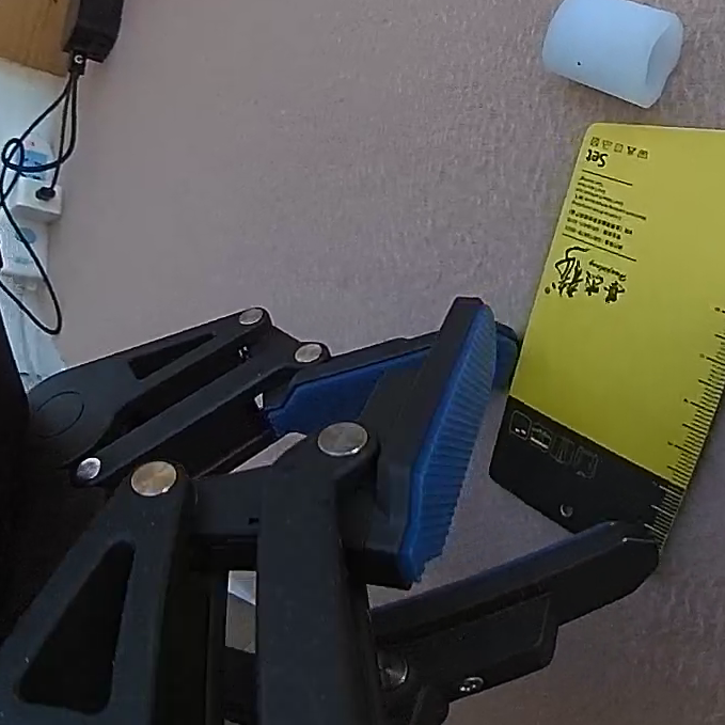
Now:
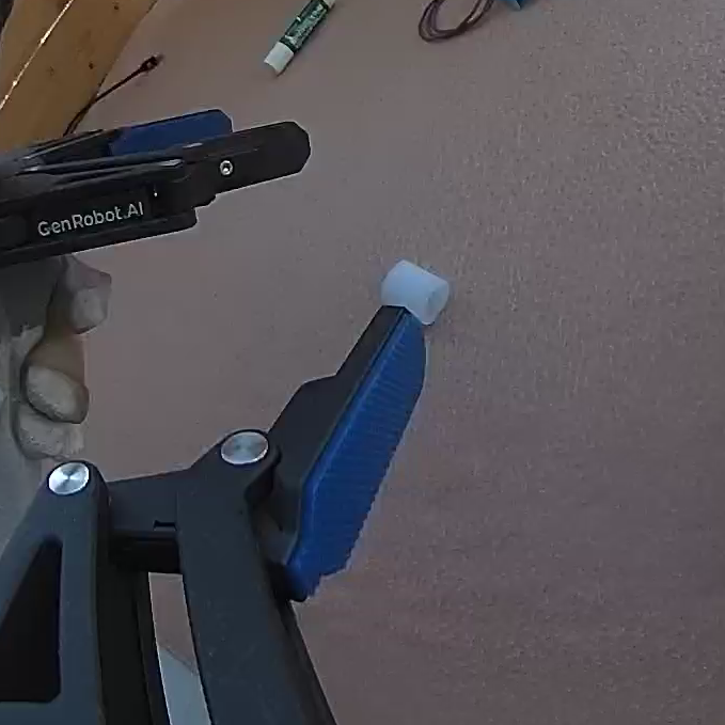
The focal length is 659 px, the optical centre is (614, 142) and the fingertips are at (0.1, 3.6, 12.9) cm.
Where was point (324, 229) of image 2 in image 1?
out of view
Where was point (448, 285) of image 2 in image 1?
[678, 22]
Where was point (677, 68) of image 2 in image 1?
out of view
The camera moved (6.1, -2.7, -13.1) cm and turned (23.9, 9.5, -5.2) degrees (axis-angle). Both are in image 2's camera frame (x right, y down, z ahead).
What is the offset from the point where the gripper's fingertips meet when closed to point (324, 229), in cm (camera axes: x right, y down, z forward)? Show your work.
Same point in image 1: out of view, so can't triangulate
Estimated depth ≈ 32.1 cm
Right of the camera ≈ -15.3 cm
Down from the camera ≈ 4.5 cm
Offset = (right, down, depth) - fingertips = (-15.3, 4.5, 32.1) - (0.1, 3.6, 12.9) = (-15.4, 0.9, 19.2) cm
Between the fingers? no
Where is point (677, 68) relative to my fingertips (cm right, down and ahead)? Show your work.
Same point in image 1: out of view, so can't triangulate
Estimated depth ≈ 30.4 cm
Right of the camera = (x - centre x) · depth / focal length = (677 - 614) · 30.4 / 659 = 2.9 cm
Down from the camera = (y - centre y) · depth / focal length = (68 - 142) · 30.4 / 659 = -3.4 cm
Offset = (right, down, depth) - fingertips = (2.9, -3.4, 30.4) - (0.1, 3.6, 12.9) = (2.8, -7.0, 17.5) cm
Between the fingers? no
